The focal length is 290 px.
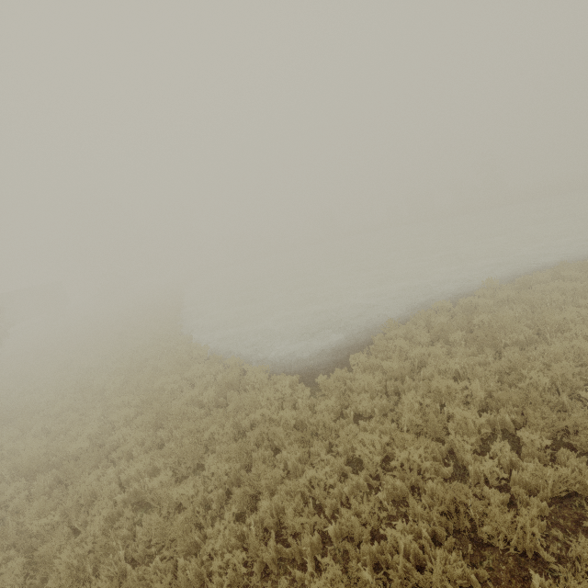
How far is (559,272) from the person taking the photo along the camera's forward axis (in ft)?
38.0

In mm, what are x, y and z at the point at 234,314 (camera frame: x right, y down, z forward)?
(-4245, 1481, 21062)

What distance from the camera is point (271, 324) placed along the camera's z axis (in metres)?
16.5

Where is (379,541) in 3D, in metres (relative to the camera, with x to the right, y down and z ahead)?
(1.26, 3.63, 4.31)

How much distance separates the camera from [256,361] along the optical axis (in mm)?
11688

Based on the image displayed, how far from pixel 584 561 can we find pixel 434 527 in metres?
1.64

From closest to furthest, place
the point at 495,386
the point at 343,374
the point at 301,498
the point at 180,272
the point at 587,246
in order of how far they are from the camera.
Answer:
the point at 301,498, the point at 495,386, the point at 343,374, the point at 587,246, the point at 180,272

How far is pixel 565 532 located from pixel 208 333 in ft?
53.6

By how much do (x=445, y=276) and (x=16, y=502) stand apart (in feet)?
61.8

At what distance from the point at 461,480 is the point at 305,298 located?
16.2 metres

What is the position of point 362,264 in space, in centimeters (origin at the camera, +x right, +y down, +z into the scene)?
(658, -287, 2828)

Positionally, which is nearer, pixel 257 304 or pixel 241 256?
pixel 257 304

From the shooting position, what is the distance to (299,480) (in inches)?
208

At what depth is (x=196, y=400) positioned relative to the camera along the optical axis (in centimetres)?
919

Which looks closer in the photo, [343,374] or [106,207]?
[343,374]

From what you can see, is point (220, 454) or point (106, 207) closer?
point (220, 454)

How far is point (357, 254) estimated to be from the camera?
34.6 m

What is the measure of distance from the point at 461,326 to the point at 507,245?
14.9m

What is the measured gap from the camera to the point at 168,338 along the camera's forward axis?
1667 centimetres

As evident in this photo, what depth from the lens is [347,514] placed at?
14.6 ft

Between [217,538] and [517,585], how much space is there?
4103 mm

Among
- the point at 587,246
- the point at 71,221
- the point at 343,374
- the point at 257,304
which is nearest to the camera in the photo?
the point at 343,374
